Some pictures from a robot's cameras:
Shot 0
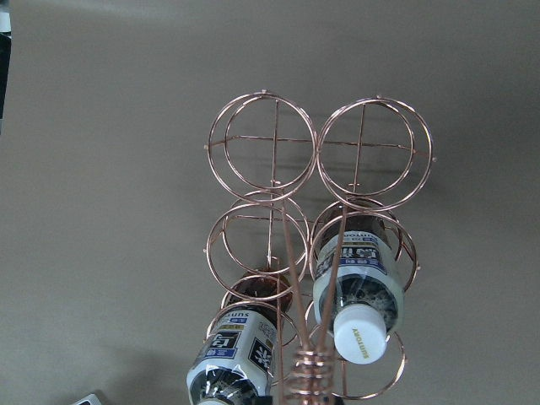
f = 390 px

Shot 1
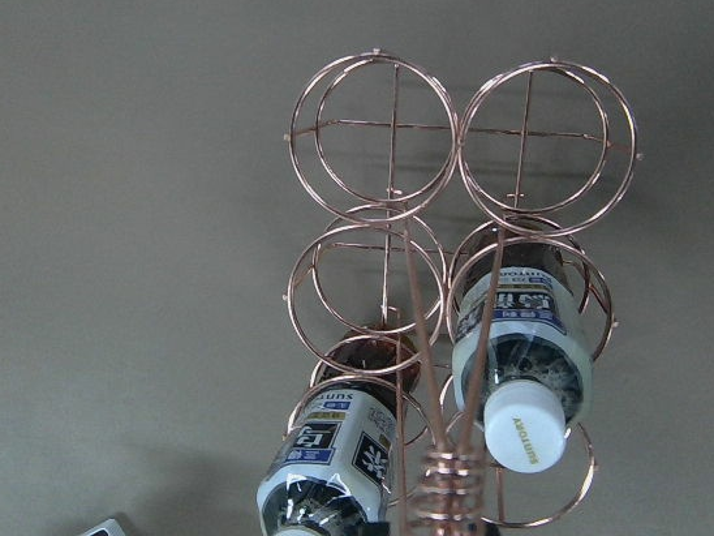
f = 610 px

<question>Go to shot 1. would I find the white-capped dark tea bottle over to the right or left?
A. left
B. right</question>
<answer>B</answer>
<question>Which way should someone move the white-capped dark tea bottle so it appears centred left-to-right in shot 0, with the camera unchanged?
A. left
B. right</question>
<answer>A</answer>
